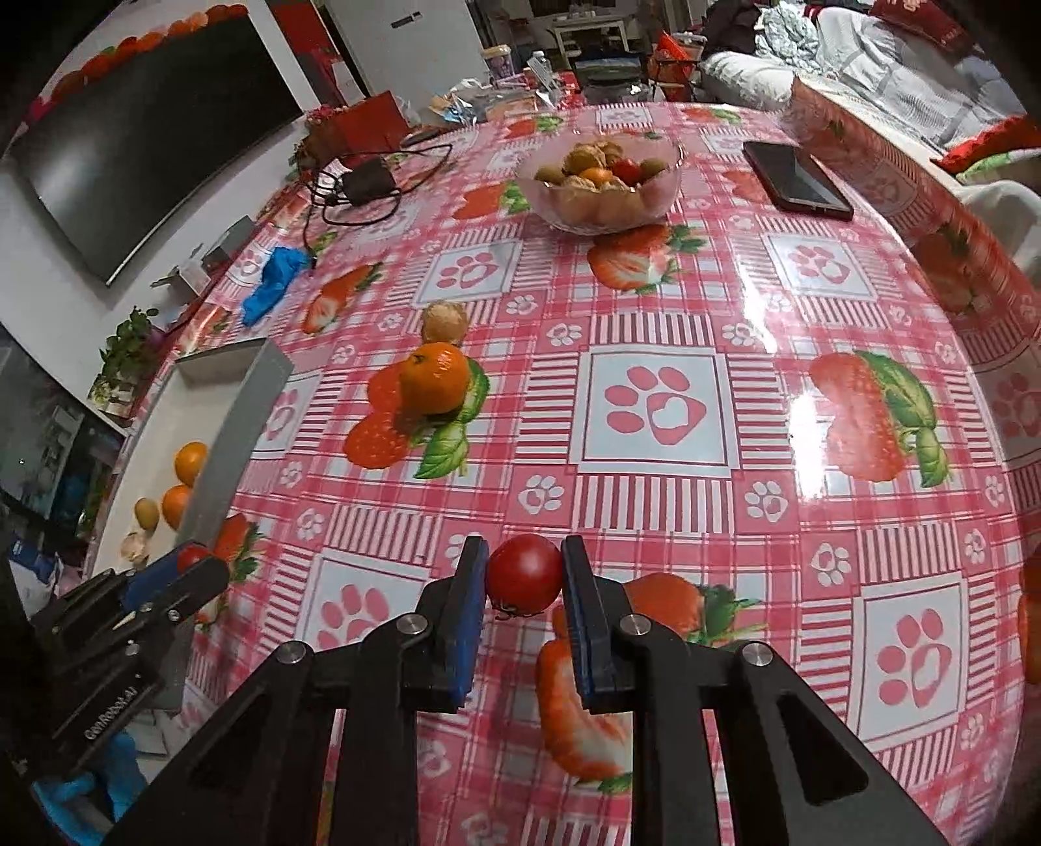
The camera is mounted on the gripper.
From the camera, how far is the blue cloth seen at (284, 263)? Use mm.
354

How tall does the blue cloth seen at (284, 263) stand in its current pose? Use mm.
31

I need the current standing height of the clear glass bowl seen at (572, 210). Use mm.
43

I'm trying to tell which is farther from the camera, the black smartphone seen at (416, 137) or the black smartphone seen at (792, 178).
black smartphone seen at (416, 137)

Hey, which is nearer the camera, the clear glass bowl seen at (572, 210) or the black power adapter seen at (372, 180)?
clear glass bowl

